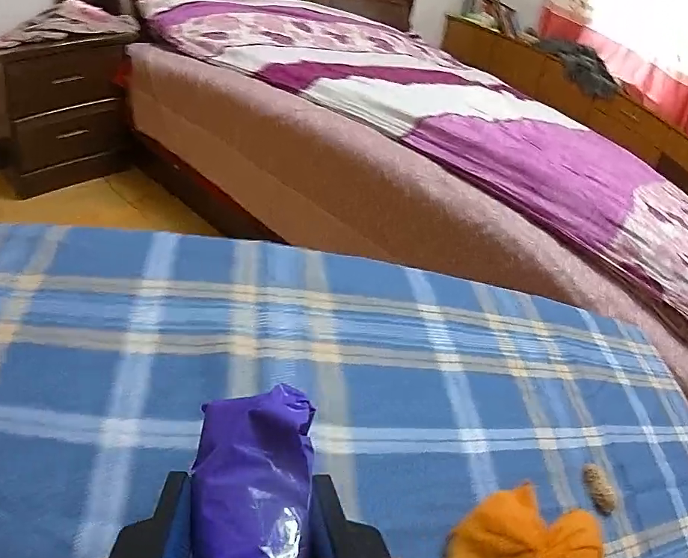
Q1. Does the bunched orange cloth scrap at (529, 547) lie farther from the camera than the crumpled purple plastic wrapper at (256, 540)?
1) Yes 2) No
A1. 1

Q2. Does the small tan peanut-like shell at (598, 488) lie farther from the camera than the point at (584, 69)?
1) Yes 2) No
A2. 2

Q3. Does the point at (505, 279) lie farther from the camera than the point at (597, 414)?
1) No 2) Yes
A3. 2

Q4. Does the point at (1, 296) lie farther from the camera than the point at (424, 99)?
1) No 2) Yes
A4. 1

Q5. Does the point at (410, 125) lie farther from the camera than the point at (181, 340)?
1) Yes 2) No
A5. 1

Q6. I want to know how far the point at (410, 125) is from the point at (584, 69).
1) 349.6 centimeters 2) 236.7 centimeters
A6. 2

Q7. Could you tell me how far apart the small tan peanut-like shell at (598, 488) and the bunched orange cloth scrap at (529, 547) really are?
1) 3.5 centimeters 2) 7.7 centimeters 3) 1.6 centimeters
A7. 2

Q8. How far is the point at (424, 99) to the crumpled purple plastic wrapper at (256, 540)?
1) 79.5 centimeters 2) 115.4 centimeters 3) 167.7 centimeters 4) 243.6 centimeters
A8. 2

